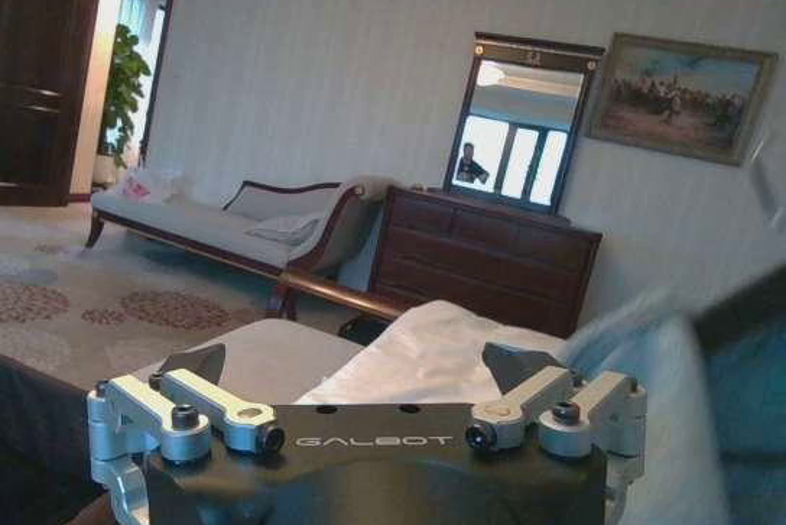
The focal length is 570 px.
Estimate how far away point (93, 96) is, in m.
6.198
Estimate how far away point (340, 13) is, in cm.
500.4
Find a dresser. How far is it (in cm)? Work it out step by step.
Position in the image: (515, 266)
Endpoints: (379, 238), (587, 282)
Span in the image = √((587 − 379)² + (282 − 238)²) = 213 px
Real span ≈ 149.8 cm
Distance from the camera = focal length × real span / span in the image = 570 × 149.8 / 213 = 400.9 cm
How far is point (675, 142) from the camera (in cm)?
426.0
